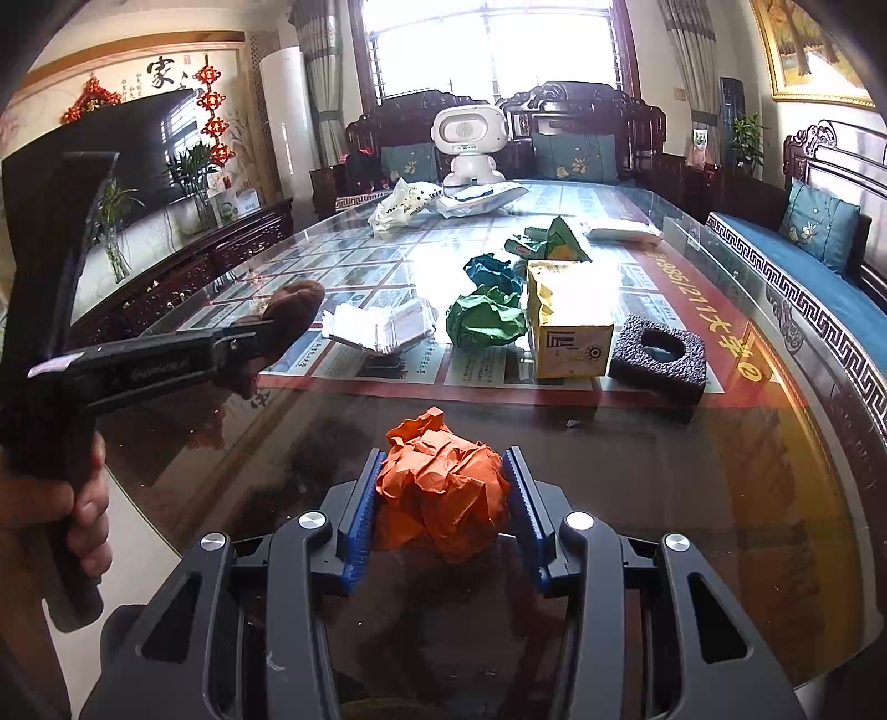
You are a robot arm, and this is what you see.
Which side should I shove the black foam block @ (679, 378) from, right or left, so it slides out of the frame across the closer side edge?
left
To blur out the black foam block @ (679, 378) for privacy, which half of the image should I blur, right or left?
right
